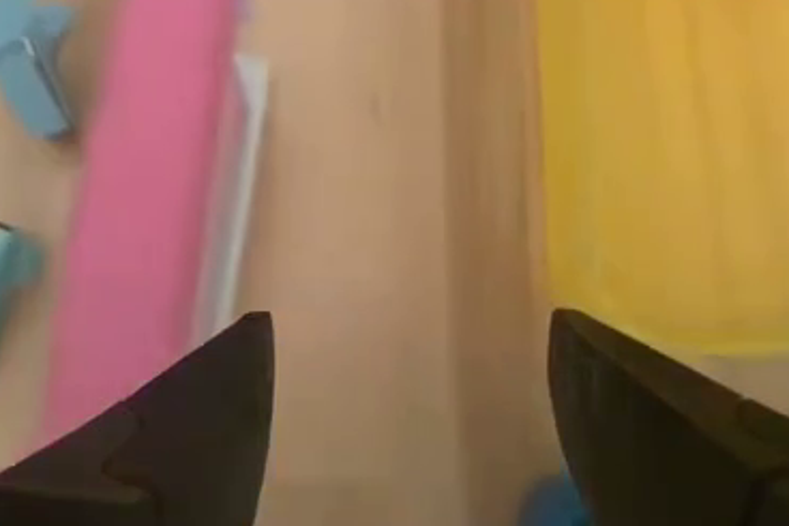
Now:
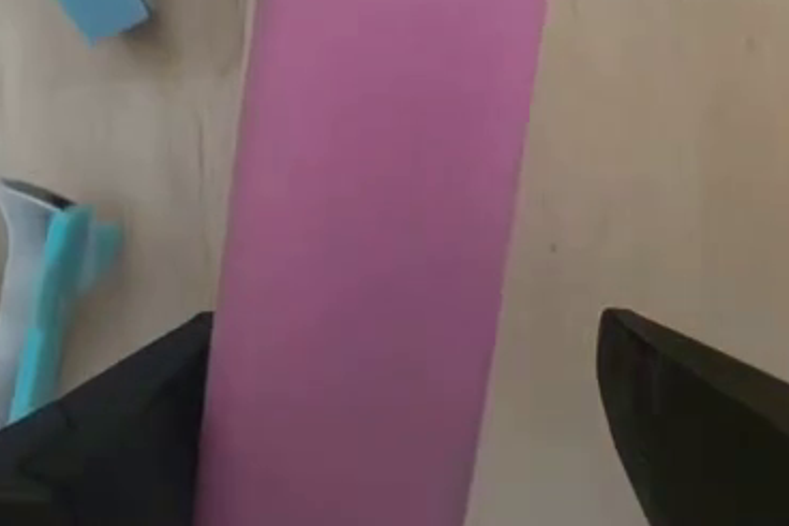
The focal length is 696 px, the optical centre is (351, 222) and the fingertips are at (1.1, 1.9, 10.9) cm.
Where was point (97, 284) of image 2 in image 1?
[24, 286]
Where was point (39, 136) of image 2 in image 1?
[0, 193]
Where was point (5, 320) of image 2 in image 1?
out of view
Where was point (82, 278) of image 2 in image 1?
[14, 278]
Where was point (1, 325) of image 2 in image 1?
out of view
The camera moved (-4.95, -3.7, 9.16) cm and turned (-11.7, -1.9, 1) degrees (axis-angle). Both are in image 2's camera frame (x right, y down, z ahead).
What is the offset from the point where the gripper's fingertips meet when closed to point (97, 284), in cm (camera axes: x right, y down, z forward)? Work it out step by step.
Same point in image 1: (24, 286)
Lens distortion: small
Corrected for the turn = (24, 286) rotated by (11.7, 1.9, -1) degrees = (51, 149)
Shift in y = 149 - 284 = -135 px
Pixels from centre = 149 - 222 = -73 px
Depth = (focal length · move down - pixels from centre · move ahead) / shift = (696 · (-3.7) - (-73) · 9.16) / (-135) = (-2575.2 - (-668.68)) / (-135) = -1906.52 / (-135) = 14.1 cm
Right of the camera = (x - centre x) · depth / focal length = (97 - 351) · 14.1 / 696 = -5.1 cm
Down from the camera = (y - centre y) · depth / focal length = (284 - 222) · 14.1 / 696 = 1.3 cm
From the fingertips = (right, down, depth) - fingertips = (-5.1, 1.3, 14.1) - (1.1, 1.9, 10.9) = (-6.2, -0.6, 3.2) cm
Between the fingers? no
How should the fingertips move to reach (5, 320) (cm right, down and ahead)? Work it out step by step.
Same point in image 1: out of view, so can't triangulate
Depth ≈ 12.9 cm
Right of the camera = (x - centre x) · depth / focal length = (5 - 351) · 12.9 / 696 = -6.4 cm
Down from the camera = (y - centre y) · depth / focal length = (320 - 222) · 12.9 / 696 = 1.8 cm
From the fingertips = (right, down, depth) - fingertips = (-6.4, 1.8, 12.9) - (1.1, 1.9, 10.9) = (-7.5, -0.1, 2.0) cm
Between the fingers? no
